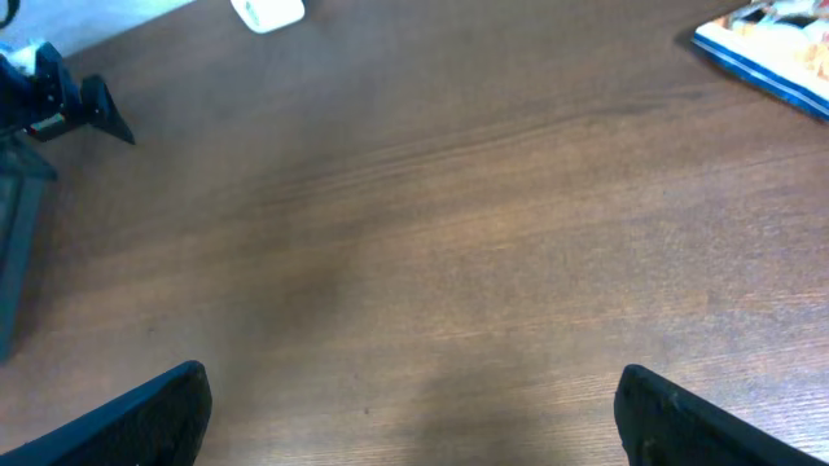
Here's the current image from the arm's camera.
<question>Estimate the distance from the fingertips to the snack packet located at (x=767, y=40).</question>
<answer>Around 16.8 inches.</answer>
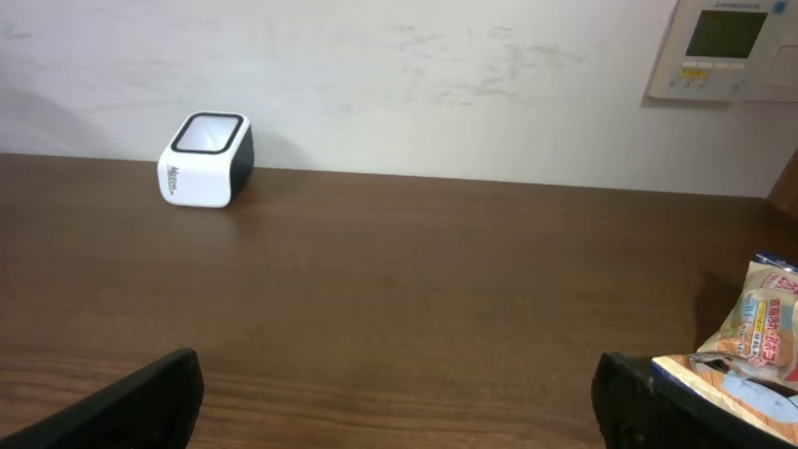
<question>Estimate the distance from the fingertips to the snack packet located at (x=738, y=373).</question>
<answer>Around 12.2 inches.</answer>
